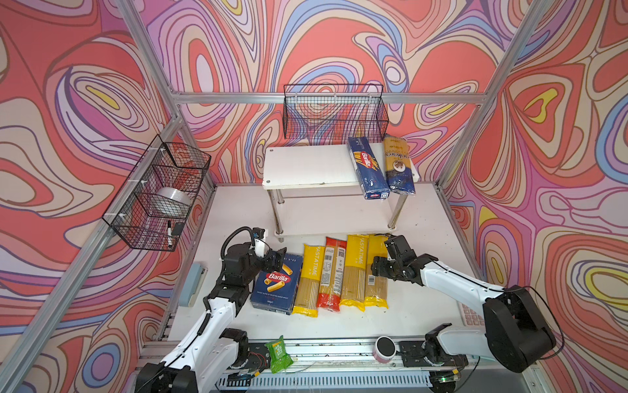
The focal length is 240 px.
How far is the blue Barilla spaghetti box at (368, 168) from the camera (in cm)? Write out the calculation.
True size ≈ 8.3 cm
Endpoints: (355, 172), (380, 165)
Size in the image = √((380 - 355)² + (172 - 165)²) = 26 px
Depth = focal length × true size / size in the image = 240 × 8.3 / 26 = 76.6 cm
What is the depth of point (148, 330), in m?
0.782
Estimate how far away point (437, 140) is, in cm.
110.4
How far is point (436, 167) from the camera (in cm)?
122.7
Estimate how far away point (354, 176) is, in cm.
77.3
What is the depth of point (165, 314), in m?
0.873
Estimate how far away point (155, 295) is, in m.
0.831
